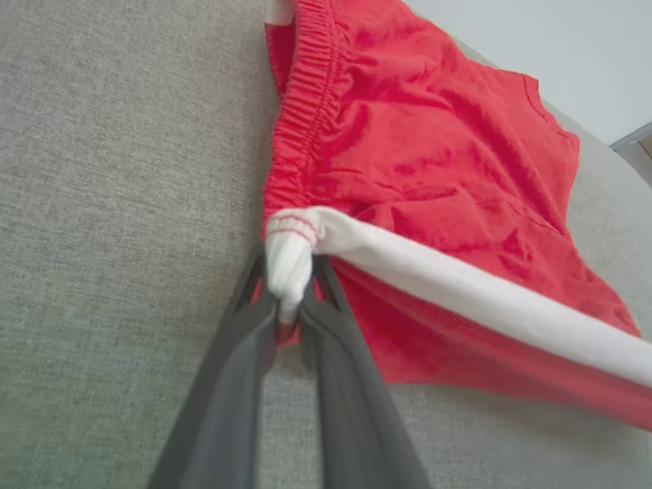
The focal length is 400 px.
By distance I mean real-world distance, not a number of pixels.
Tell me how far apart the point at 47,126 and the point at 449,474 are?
0.658 feet

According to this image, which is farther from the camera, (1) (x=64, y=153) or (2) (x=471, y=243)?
(2) (x=471, y=243)

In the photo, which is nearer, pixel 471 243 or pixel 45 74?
pixel 45 74

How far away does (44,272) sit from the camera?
0.104 meters

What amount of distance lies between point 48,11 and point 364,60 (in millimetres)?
135

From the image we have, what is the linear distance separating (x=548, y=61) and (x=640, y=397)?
132.5 cm

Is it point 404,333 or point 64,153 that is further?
point 404,333

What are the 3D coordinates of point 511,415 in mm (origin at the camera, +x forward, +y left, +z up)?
(206, -88, -82)

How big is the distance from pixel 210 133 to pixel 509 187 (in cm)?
19.7

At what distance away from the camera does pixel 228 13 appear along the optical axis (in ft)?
0.615

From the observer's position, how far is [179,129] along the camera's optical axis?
0.145m

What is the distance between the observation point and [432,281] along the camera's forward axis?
11.4 centimetres

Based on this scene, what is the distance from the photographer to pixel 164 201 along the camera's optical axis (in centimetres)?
13.2

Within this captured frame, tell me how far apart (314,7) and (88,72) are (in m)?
0.096

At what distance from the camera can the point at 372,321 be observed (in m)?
0.155

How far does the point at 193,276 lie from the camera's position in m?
0.130

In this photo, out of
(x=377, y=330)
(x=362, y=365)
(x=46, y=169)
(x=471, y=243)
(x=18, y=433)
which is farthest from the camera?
(x=471, y=243)

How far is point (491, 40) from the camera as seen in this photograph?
1145 mm

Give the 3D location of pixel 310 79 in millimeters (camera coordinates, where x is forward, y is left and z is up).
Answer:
(157, 6, 66)

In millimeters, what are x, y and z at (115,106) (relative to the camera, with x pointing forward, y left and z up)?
(132, 76, 50)

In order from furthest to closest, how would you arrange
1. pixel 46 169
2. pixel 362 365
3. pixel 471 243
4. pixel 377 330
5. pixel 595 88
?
pixel 595 88
pixel 471 243
pixel 377 330
pixel 46 169
pixel 362 365

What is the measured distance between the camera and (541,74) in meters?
1.262

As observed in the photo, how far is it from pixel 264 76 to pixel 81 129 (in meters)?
0.091
